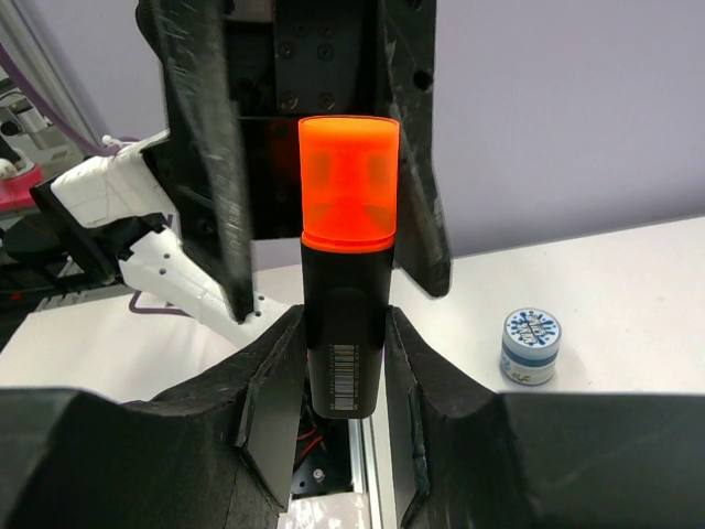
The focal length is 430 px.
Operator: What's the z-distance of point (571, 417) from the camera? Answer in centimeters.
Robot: It's roughly 3.3 cm from the lens.
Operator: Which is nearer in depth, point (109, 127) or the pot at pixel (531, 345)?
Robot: It's the pot at pixel (531, 345).
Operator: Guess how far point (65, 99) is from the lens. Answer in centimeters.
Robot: Depth: 53.5 cm.
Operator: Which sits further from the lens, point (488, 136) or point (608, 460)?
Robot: Point (488, 136), it's more distant.
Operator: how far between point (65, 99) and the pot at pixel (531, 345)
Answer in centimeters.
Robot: It comes to 63.7 cm.
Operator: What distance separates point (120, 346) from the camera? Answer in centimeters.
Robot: 68.4 cm, roughly.
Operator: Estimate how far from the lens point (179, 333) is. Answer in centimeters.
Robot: 68.5 cm or so.
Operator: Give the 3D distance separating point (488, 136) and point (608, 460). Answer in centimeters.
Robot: ~66.4 cm
